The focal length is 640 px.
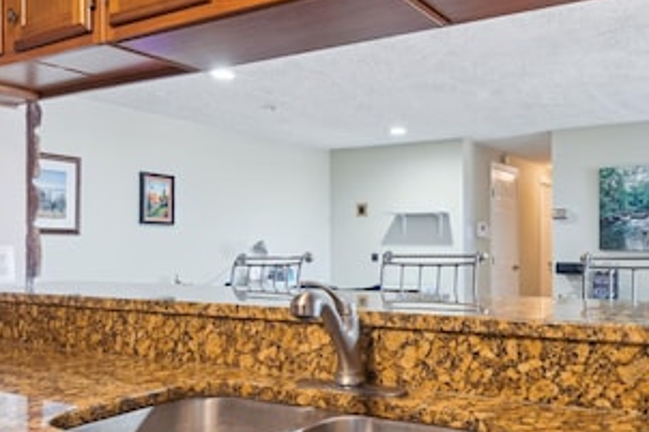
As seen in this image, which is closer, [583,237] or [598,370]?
[598,370]

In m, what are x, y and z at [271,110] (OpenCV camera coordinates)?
(-0.39, -0.84, 5.19)

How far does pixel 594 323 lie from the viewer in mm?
1105

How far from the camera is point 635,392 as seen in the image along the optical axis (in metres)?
1.04

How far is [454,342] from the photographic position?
1.26m

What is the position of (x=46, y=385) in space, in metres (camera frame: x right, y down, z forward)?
(-0.60, 0.37, 1.48)

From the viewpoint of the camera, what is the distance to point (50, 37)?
5.46 ft

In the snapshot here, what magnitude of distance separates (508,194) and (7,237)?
20.3 ft

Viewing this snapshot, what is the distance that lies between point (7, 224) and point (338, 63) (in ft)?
6.77

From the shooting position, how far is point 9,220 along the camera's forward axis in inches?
92.5

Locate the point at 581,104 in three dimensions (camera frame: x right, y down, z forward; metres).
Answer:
(1.99, -0.86, 4.70)

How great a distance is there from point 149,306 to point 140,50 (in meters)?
0.67

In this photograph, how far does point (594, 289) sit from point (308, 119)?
2.99 m

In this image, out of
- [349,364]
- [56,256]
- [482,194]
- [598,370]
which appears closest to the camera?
[598,370]

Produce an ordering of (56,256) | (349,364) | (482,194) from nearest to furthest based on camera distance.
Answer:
1. (349,364)
2. (56,256)
3. (482,194)

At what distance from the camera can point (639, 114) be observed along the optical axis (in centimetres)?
507

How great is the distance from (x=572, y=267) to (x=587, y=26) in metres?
3.10

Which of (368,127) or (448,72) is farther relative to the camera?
(368,127)

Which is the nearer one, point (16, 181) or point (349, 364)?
point (349, 364)

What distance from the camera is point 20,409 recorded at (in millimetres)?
1283

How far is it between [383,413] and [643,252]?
4.99 m

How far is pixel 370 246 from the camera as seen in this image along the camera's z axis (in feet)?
23.6

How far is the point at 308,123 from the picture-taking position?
5745 millimetres
